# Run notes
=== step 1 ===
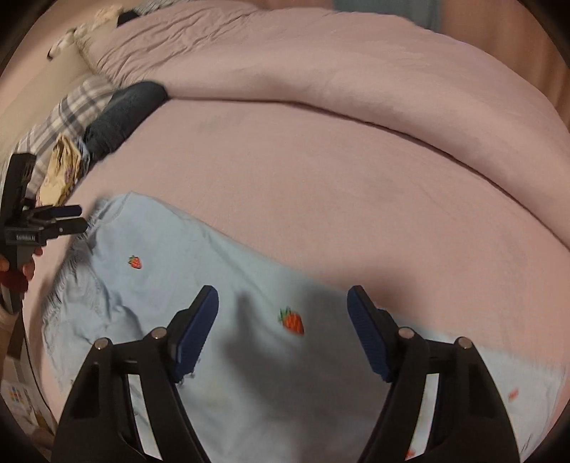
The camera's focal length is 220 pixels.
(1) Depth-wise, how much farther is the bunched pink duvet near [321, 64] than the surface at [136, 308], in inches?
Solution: About 2 inches.
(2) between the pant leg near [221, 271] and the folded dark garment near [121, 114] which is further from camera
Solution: The more distant is the folded dark garment.
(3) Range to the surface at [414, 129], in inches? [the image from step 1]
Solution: Maybe 8 inches.
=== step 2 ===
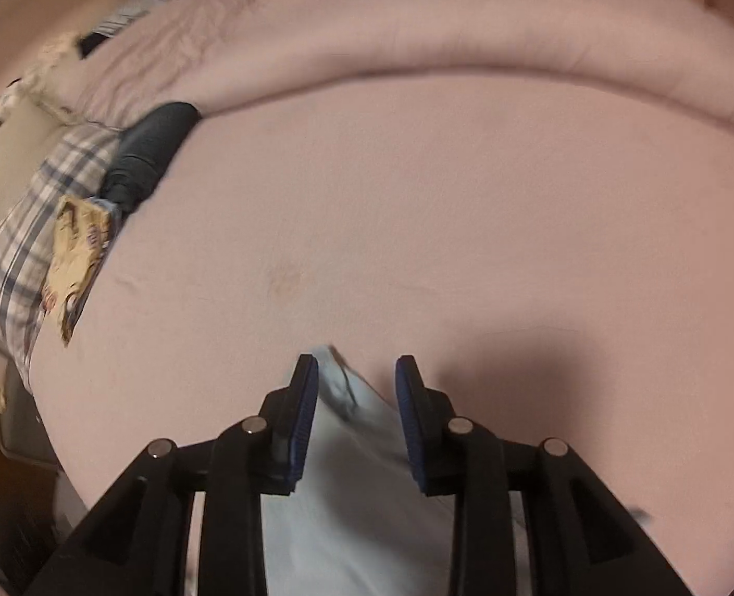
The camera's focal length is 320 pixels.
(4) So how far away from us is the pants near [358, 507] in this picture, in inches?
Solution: 6 inches, roughly.
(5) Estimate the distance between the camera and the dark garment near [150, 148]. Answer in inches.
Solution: Depth: 15 inches.
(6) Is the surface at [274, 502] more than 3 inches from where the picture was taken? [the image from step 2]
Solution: yes
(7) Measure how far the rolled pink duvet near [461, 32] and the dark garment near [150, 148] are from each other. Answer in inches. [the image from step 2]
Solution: 19 inches or so.
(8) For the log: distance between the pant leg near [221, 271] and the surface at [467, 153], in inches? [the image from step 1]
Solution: roughly 11 inches
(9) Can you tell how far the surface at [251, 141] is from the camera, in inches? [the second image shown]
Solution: 14 inches.
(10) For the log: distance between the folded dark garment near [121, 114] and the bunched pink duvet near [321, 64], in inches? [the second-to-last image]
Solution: They're about 15 inches apart.
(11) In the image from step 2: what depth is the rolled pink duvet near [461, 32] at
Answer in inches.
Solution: Close to 10 inches.
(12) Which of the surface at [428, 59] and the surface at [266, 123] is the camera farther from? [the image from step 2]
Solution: The surface at [266, 123], I'd say.
